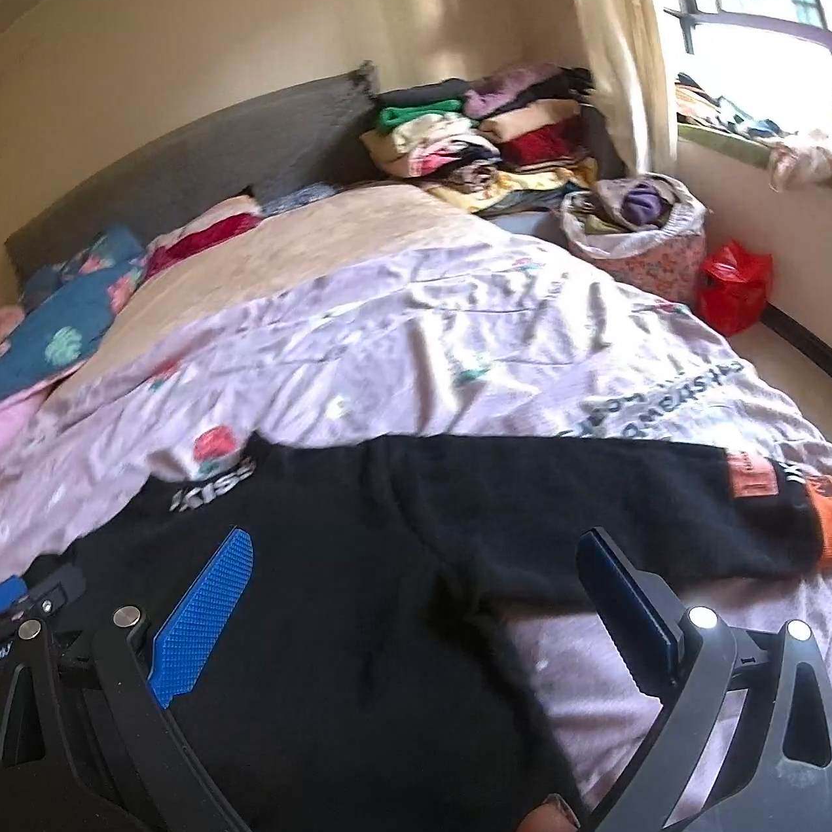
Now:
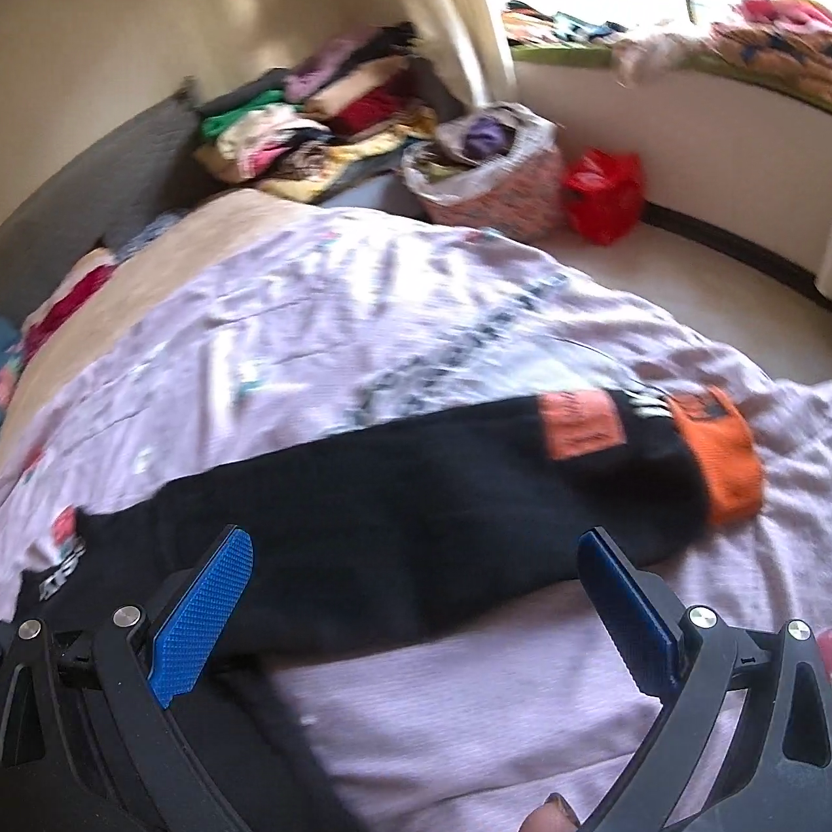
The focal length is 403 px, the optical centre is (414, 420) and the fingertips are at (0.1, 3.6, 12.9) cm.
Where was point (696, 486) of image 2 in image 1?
[816, 536]
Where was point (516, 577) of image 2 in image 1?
[711, 567]
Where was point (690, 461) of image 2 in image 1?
[815, 518]
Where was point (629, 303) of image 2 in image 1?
[780, 398]
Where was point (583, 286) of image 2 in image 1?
[752, 376]
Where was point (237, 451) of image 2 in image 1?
[466, 426]
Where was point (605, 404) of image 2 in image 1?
[767, 466]
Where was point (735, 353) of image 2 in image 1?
out of view
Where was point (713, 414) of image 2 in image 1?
[828, 492]
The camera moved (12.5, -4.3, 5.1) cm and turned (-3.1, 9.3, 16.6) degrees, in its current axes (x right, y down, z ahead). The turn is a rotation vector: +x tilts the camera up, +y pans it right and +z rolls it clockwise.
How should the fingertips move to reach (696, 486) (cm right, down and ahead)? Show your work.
Same point in image 1: (816, 536)
Lens distortion: too large to triangulate
Depth by eye ≈ 16.2 cm
Right of the camera ≈ 14.0 cm
Down from the camera ≈ 3.3 cm
From the fingertips = (right, down, depth) − fingertips = (14.0, 3.3, 16.2) − (0.1, 3.6, 12.9) = (13.9, -0.3, 3.3) cm
Would closing now pinch that exact spot? no
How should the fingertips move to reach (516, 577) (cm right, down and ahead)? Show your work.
Same point in image 1: (711, 567)
Lens distortion: too large to triangulate
Depth by eye ≈ 16.9 cm
Right of the camera ≈ 4.6 cm
Down from the camera ≈ 7.1 cm
From the fingertips = (right, down, depth) − fingertips = (4.6, 7.1, 16.9) − (0.1, 3.6, 12.9) = (4.5, 3.5, 4.0) cm
Would closing now pinch that exact spot? no
